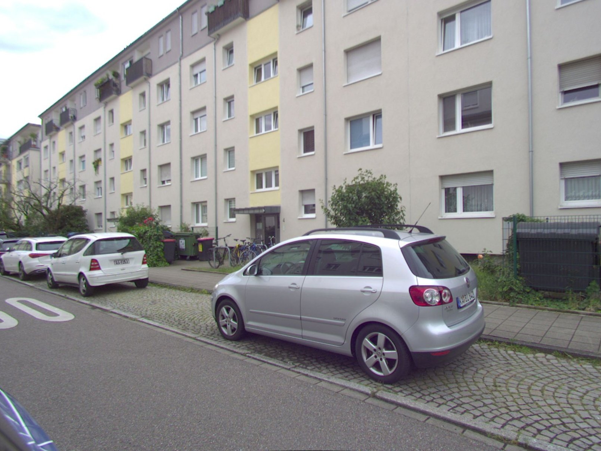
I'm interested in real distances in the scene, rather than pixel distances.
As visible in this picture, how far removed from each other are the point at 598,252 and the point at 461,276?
12.6ft

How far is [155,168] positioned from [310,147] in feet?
45.3

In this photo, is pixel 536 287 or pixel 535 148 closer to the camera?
pixel 536 287

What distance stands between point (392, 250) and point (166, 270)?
12198mm

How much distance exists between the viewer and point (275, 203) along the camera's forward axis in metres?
18.1

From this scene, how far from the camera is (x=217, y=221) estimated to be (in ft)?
69.7

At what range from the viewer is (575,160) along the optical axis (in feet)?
32.9

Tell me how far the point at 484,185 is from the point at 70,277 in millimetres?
12503

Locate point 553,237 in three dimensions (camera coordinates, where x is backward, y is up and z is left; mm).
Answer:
(-6250, -198, -4317)

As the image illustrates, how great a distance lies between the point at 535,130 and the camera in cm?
1063

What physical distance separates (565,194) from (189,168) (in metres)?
19.5

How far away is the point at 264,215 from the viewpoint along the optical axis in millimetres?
19030

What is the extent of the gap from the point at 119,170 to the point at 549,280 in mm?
30995

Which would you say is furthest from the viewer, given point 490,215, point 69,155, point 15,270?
point 69,155

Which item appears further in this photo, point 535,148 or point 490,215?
point 490,215

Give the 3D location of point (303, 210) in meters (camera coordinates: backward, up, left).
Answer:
(-17.15, 0.66, -0.15)

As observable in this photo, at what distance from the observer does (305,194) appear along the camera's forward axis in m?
17.0

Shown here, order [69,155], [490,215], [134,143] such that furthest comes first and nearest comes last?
[69,155] > [134,143] > [490,215]

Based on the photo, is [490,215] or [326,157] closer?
[490,215]

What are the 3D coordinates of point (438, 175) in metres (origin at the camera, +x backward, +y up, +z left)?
(-12.57, 1.64, -4.70)

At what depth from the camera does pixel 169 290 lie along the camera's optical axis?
10407 millimetres

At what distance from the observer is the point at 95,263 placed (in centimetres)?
968

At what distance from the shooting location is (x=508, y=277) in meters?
6.74
